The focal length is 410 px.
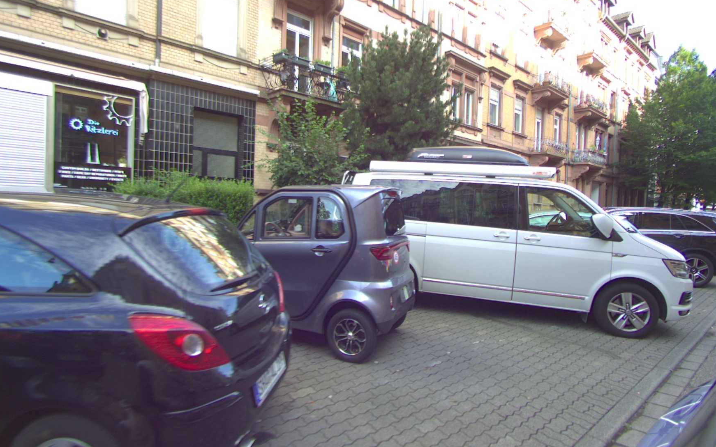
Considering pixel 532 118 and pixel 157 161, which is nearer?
pixel 157 161

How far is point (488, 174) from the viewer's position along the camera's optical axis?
5.77 m

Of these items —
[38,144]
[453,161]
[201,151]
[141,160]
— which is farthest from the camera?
[201,151]

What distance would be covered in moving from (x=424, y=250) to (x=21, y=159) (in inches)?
343

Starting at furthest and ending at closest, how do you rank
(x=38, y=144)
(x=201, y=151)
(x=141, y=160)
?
1. (x=201, y=151)
2. (x=141, y=160)
3. (x=38, y=144)

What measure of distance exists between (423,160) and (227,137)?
768 cm

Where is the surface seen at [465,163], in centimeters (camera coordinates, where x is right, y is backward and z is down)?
(150, -575, -81)

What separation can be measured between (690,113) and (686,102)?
134 cm

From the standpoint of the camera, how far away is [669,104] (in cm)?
2863

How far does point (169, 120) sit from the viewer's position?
10.3 metres

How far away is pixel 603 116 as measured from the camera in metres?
29.9

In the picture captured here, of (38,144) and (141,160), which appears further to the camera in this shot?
(141,160)

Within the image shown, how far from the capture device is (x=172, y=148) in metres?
10.4

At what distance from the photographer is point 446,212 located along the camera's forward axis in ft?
18.6

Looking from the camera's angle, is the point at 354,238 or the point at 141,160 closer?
the point at 354,238

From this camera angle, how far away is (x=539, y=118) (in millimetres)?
25637

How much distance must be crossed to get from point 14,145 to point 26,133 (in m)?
0.34

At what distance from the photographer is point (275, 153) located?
1258cm

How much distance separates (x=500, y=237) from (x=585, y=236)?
1.02m

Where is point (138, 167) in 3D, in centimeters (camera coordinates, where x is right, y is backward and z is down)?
(-548, -1001, -136)

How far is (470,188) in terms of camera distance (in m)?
5.67

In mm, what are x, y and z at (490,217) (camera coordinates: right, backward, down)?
(1779, -5547, -78)

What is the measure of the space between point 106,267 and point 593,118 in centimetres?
3445
